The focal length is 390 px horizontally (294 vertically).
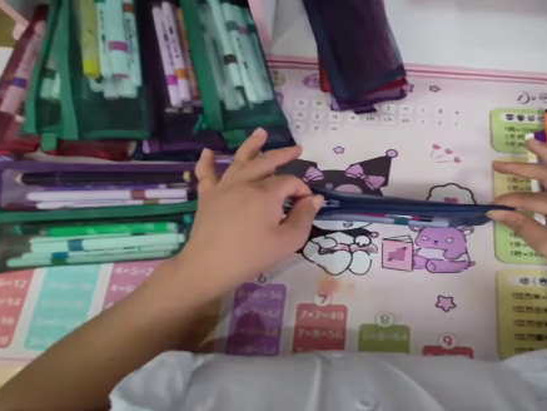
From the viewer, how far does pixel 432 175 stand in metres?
0.380

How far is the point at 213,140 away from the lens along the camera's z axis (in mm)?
375

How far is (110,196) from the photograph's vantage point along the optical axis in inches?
15.16

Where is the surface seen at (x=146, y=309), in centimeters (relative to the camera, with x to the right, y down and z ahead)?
(-8.0, 8.9, 27.1)

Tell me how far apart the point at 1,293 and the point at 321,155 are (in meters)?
0.339

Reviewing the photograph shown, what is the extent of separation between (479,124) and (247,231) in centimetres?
30.7

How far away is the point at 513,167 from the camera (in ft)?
0.965

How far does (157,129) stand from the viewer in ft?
1.251

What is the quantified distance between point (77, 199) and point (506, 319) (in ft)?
1.394

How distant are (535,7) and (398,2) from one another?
16.8cm

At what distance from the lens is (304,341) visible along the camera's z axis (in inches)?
13.98

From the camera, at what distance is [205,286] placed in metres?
0.257

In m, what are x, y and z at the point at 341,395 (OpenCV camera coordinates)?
(0.039, 0.141, 0.216)

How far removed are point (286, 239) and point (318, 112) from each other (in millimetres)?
226

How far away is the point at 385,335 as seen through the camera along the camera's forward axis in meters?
0.348

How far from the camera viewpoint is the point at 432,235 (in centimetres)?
36.5

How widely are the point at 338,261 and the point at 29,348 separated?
28.8cm

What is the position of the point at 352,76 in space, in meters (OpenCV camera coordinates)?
(0.082, -0.174, 0.383)
